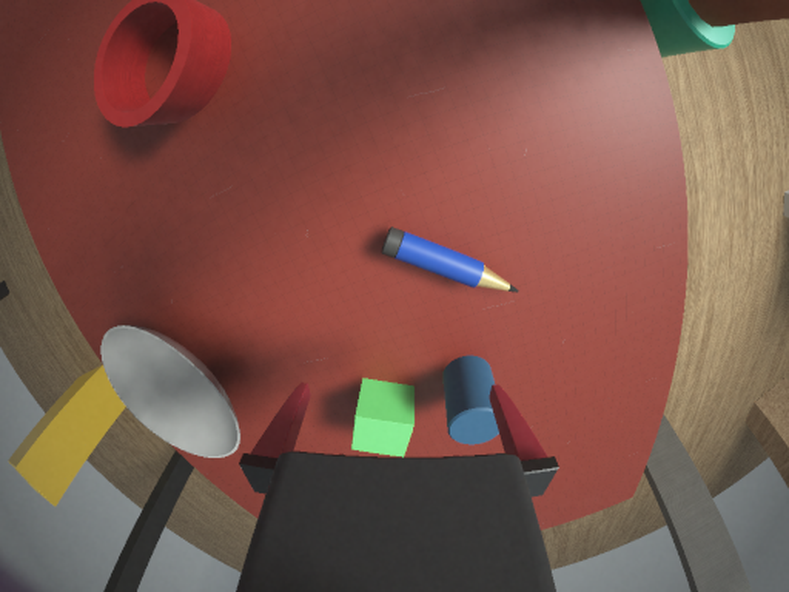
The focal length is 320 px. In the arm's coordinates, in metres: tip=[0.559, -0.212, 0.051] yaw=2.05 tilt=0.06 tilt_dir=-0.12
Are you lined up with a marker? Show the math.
Marker: pixel (441, 261)
Going straight down, the gripper lands at: (405, 292)
Offset right in the picture ≈ 0.022 m
Offset up in the picture ≈ 0.032 m
Picture right, in the arm's axes = (cos(yaw), sin(yaw)) = (cos(2.05), sin(2.05)) = (-0.461, 0.887)
Picture up, in the arm's axes = (-sin(yaw), cos(yaw)) = (-0.887, -0.461)
Move = offset right · picture right + offset up · picture up = 0.022 · (-0.461, 0.887) + 0.032 · (-0.887, -0.461) = (-0.039, 0.005) m
Target = tip + move = (0.559, -0.212) + (-0.039, 0.005) = (0.520, -0.207) m
Length of the move = √((-0.039)² + 0.005²) = 0.039 m
Lined up (within 0.02 m)? 0.039 ≥ 0.02, so no
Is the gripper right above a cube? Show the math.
Cube: pixel (384, 418)
Going straight down, the gripper lands at: (405, 292)
Offset right in the picture ≈ -0.014 m
Offset up in the picture ≈ -0.087 m
Picture right, in the arm's axes = (cos(yaw), sin(yaw)) = (cos(2.05), sin(2.05)) = (-0.461, 0.887)
Picture up, in the arm's axes = (-sin(yaw), cos(yaw)) = (-0.887, -0.461)
Move = offset right · picture right + offset up · picture up = -0.014 · (-0.461, 0.887) + (-0.087) · (-0.887, -0.461) = (0.084, 0.028) m
Target = tip + move = (0.559, -0.212) + (0.084, 0.028) = (0.643, -0.184) m
Length of the move = √(0.084² + 0.028²) = 0.089 m
Lined up (within 0.02 m)? 0.089 ≥ 0.02, so no
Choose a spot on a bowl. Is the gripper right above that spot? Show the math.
Bowl: pixel (170, 390)
Going straight down, the gripper lands at: (405, 292)
Offset right in the picture ≈ -0.272 m
Offset up in the picture ≈ -0.134 m
Picture right, in the arm's axes = (cos(yaw), sin(yaw)) = (cos(2.05), sin(2.05)) = (-0.461, 0.887)
Picture up, in the arm's axes = (-sin(yaw), cos(yaw)) = (-0.887, -0.461)
Move = offset right · picture right + offset up · picture up = -0.272 · (-0.461, 0.887) + (-0.134) · (-0.887, -0.461) = (0.244, -0.179) m
Target = tip + move = (0.559, -0.212) + (0.244, -0.179) = (0.803, -0.391) m
Length of the move = √(0.244² + (-0.179)²) = 0.303 m
Lined up (within 0.02 m)? 0.303 ≥ 0.02, so no
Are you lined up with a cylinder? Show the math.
Cylinder: pixel (469, 400)
Going straight down, the gripper lands at: (405, 292)
Offset right in the picture ≈ 0.046 m
Offset up in the picture ≈ -0.057 m
Picture right, in the arm's axes = (cos(yaw), sin(yaw)) = (cos(2.05), sin(2.05)) = (-0.461, 0.887)
Picture up, in the arm's axes = (-sin(yaw), cos(yaw)) = (-0.887, -0.461)
Move = offset right · picture right + offset up · picture up = 0.046 · (-0.461, 0.887) + (-0.057) · (-0.887, -0.461) = (0.029, 0.067) m
Target = tip + move = (0.559, -0.212) + (0.029, 0.067) = (0.588, -0.145) m
Length of the move = √(0.029² + 0.067²) = 0.073 m
Lined up (within 0.02 m)? 0.073 ≥ 0.02, so no
